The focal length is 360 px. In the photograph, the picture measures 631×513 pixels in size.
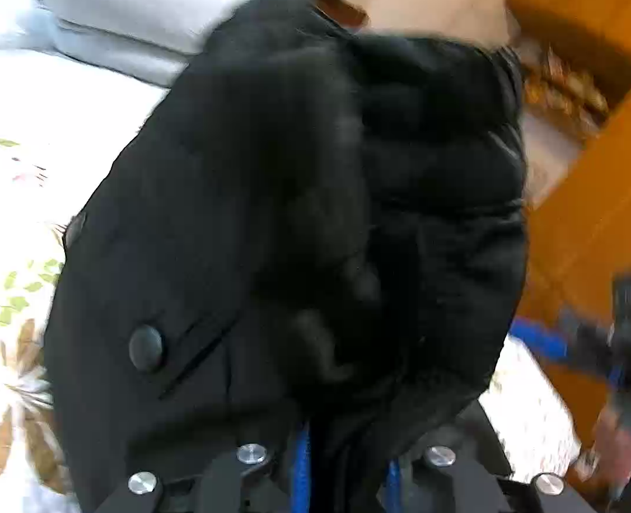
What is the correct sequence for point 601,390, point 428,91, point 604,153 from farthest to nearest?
point 604,153
point 601,390
point 428,91

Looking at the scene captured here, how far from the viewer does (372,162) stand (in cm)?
10.7

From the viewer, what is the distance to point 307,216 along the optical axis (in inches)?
3.95

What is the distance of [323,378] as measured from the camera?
0.317 feet

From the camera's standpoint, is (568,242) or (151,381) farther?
(568,242)

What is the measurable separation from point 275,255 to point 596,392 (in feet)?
5.940

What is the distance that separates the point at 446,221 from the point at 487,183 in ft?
0.057

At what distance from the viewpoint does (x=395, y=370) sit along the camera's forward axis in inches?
4.14

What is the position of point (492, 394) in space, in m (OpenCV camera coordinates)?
(0.285, 0.218, 0.497)

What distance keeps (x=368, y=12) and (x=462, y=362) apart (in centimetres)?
239.9

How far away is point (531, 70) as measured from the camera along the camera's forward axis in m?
2.339

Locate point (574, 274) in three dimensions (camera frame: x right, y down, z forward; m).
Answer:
(1.304, 0.054, 1.475)

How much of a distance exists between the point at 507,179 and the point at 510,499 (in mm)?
88

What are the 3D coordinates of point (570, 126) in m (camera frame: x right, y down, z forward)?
(1.878, -1.066, 2.091)

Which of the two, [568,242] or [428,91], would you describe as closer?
[428,91]

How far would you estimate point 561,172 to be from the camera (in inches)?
85.32

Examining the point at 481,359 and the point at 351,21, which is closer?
the point at 481,359

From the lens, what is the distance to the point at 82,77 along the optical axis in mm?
600

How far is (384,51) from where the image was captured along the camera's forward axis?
0.333ft

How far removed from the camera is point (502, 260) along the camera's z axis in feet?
0.324

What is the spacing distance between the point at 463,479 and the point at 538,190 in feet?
9.122

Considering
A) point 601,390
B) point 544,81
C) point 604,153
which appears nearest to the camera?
point 601,390

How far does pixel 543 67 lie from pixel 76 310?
3331 millimetres
